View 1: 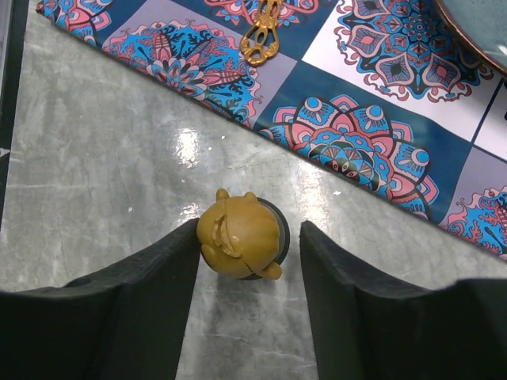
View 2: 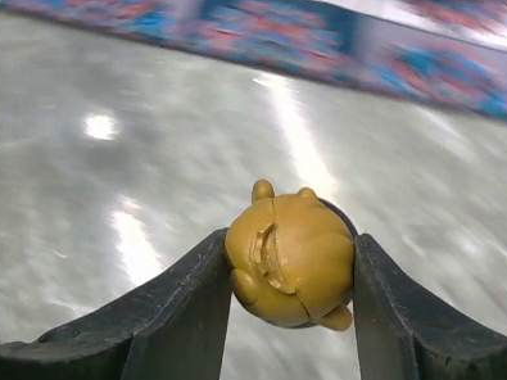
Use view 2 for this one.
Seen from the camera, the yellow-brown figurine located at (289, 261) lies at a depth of 118 mm.
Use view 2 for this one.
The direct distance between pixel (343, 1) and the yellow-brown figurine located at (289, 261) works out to 273 mm.
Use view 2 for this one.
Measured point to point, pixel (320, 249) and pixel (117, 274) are 224 mm apart.
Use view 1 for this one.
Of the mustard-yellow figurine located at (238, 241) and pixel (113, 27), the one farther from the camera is pixel (113, 27).
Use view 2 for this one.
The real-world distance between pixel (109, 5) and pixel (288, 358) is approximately 258 mm.
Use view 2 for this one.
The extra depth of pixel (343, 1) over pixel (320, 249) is 221 mm.
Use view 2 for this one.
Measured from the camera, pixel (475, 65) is 325 mm away.
